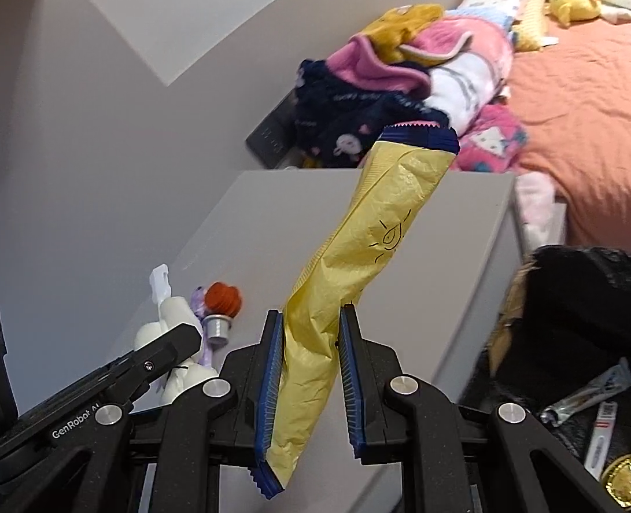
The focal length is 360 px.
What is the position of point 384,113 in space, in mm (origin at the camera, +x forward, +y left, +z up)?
(524, -110, 225)

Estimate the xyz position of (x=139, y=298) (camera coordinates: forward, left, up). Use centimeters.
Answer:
(57.0, 31.0, -7.7)

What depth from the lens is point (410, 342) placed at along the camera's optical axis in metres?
0.269

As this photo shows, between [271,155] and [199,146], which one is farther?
[271,155]

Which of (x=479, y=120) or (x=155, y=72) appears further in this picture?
(x=479, y=120)

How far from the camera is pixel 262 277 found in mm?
429

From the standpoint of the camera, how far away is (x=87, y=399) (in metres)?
0.114

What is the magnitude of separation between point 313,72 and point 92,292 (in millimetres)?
542

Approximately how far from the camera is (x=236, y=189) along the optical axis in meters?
0.624

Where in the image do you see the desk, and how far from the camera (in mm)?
[427,258], 308 mm

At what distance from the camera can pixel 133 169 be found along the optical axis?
521 mm

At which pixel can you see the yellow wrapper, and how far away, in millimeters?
(357, 281), 120 millimeters

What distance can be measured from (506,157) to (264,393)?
0.656 m

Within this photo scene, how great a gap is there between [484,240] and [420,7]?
75.5cm

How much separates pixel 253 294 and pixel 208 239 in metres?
0.199

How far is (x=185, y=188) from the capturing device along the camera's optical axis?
0.594m

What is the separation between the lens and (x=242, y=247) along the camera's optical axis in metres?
0.496

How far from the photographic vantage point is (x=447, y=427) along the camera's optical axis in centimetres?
6.4

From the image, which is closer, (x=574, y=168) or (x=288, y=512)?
(x=288, y=512)
